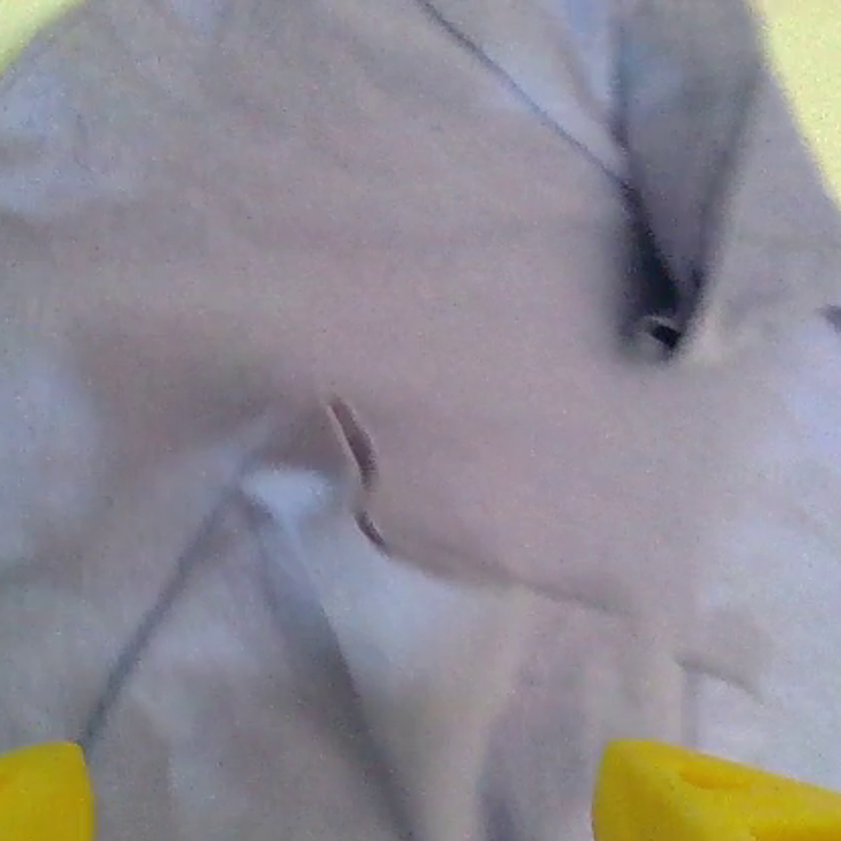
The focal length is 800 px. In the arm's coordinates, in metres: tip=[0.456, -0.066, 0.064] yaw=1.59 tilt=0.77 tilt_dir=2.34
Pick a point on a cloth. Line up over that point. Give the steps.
Cloth: pixel (339, 414)
Where the gripper would land: (190, 713)
Gap right in the image ≈ 0.028 m
Gap up in the image ≈ 0.050 m
Image right, in the arm's axes = (cos(yaw), sin(yaw)) = (cos(1.59), sin(1.59)) = (-0.019, 1.000)
Image up, in the arm's axes = (-sin(yaw), cos(yaw)) = (-1.000, -0.019)
Move = gap right × image right + gap up × image up = 0.028 × (-0.019, 1.000) + 0.050 × (-1.000, -0.019) = (-0.051, 0.027) m
Target = tip + move = (0.456, -0.066) + (-0.051, 0.027) = (0.405, -0.039) m
Length of the move = √((-0.051)² + 0.027²) = 0.058 m
Lined up before moving (within 0.02 m)? 0.058 ≥ 0.02, so no
